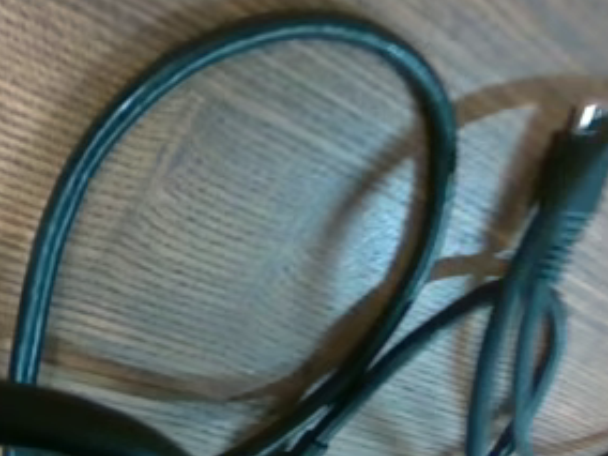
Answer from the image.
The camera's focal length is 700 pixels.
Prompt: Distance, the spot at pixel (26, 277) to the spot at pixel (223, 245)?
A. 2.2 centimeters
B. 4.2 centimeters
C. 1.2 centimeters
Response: B

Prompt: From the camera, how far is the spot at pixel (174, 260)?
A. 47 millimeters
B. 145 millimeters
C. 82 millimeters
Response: B

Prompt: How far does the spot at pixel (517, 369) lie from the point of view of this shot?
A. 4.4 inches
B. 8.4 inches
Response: B

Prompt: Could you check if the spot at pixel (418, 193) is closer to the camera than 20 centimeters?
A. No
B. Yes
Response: B

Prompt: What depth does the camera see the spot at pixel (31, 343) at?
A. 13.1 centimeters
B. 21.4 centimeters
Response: A

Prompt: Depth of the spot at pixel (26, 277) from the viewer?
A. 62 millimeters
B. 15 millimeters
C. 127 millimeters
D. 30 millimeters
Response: C

